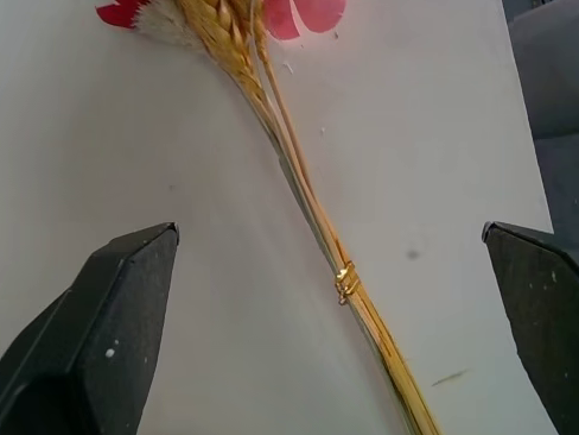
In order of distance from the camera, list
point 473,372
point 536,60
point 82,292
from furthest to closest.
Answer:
point 536,60 > point 473,372 > point 82,292

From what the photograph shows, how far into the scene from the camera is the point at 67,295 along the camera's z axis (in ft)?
0.232

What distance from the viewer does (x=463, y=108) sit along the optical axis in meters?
0.167

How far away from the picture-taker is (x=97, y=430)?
0.211 feet

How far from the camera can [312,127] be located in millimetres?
169

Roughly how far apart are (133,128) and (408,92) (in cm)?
10.3

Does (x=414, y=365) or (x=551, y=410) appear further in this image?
(x=414, y=365)

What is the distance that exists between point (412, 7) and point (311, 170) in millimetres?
70

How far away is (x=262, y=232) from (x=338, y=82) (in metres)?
0.061

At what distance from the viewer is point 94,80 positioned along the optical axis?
173 mm

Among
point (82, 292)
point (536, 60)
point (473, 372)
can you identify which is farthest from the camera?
point (536, 60)

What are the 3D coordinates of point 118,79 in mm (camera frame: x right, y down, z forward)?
(-64, -52, 172)

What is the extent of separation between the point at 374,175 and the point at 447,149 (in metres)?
0.028

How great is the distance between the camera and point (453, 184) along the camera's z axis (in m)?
0.167

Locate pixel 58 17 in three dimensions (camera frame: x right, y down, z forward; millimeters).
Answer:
(-88, -76, 173)

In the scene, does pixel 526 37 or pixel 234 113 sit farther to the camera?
pixel 526 37

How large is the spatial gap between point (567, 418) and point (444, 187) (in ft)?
0.334

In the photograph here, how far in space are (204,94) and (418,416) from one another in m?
0.138

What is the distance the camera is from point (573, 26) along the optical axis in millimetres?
293

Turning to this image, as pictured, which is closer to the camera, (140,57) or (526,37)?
(140,57)

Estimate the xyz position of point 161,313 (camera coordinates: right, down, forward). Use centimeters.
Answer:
(-2.6, 1.9, 9.3)

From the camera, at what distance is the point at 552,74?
0.305 m

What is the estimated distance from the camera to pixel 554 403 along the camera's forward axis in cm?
8.0
